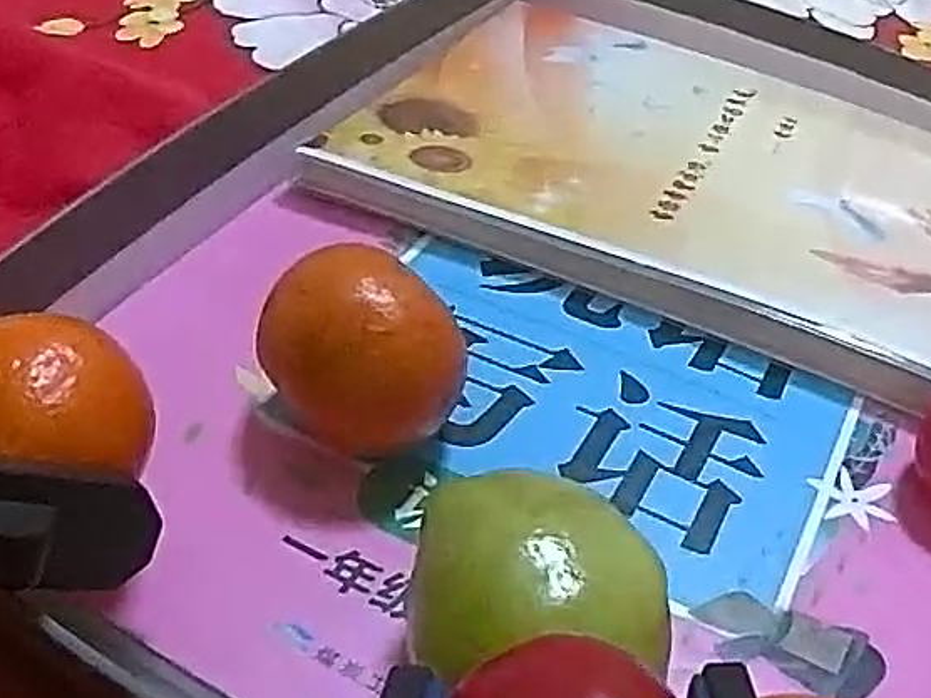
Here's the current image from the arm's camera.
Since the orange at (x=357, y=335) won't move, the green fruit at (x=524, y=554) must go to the left in the image to meet it.
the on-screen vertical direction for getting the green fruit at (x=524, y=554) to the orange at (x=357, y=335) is up
